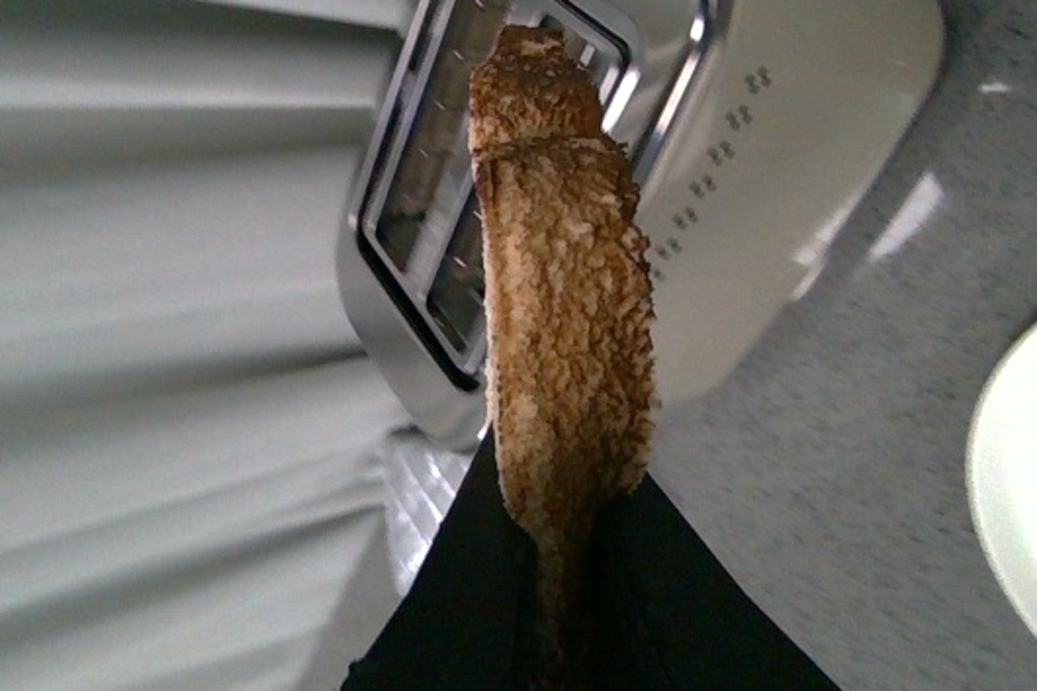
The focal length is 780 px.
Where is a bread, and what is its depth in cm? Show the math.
Pixel: (570, 392)
Edge pixels: (487, 355), (649, 343)
Apparent span = sqrt((649 - 487)**2 + (355 - 343)**2) = 162 px
True span ~ 1.6 cm
Distance = focal length * true span / apparent span = 780 * 1.6 / 162 = 7.7 cm
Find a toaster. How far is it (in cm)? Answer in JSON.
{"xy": [758, 42], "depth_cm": 23.9}
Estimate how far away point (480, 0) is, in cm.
30.9
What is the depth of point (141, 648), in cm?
64.6
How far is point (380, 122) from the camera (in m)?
0.364
